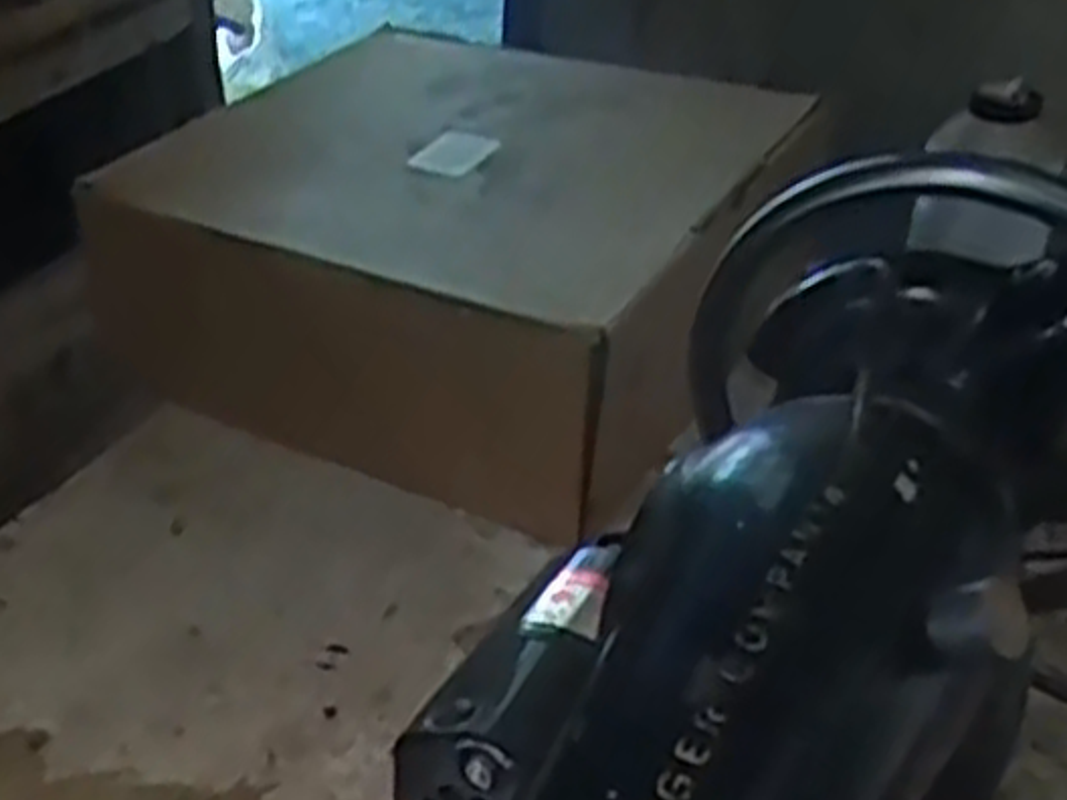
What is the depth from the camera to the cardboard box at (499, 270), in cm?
63.6
